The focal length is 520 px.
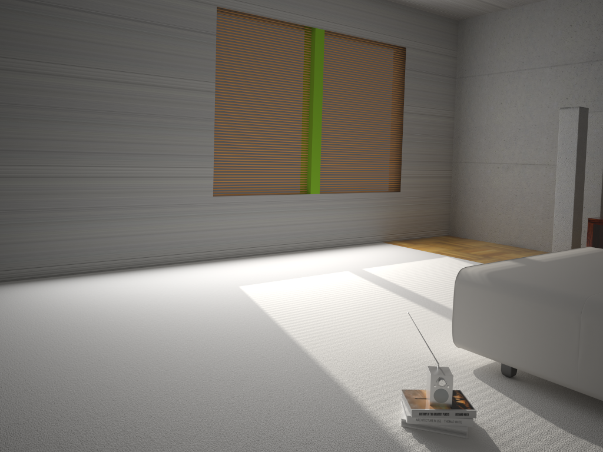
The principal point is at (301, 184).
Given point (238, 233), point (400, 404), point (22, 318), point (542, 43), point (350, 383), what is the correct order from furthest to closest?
point (542, 43) → point (238, 233) → point (22, 318) → point (350, 383) → point (400, 404)

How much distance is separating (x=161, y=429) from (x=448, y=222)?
20.5 ft

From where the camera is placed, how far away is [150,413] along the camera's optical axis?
2.20 metres

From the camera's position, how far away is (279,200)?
5871 mm

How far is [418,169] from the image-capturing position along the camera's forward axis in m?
7.22

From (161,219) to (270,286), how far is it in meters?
1.39

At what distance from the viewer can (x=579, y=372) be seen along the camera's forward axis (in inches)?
90.4

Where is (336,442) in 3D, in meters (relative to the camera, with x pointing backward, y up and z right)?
(-2.02, -1.00, 0.14)

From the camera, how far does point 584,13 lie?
241 inches

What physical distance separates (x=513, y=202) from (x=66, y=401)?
19.8ft

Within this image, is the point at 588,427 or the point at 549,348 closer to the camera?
the point at 588,427

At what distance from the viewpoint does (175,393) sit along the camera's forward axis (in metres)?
2.39

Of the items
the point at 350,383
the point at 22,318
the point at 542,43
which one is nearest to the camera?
the point at 350,383

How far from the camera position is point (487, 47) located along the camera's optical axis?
717 centimetres

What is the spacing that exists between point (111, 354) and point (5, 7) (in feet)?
9.91

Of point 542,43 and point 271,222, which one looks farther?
point 542,43

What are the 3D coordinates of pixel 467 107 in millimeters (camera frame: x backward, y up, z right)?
(-7443, 1093, 2370)

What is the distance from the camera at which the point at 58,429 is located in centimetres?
205

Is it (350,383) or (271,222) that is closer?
(350,383)

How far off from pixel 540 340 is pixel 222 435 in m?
1.50

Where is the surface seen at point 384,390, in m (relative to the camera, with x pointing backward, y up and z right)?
(-2.48, -0.98, 0.39)

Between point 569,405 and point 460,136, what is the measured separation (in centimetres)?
554

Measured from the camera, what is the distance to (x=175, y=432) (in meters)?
2.05
